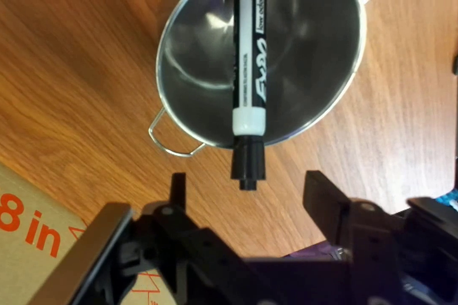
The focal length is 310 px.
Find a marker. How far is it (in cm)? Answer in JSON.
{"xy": [245, 28], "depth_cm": 14.5}
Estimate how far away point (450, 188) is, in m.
0.335
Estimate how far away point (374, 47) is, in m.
0.218
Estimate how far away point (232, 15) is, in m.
0.190
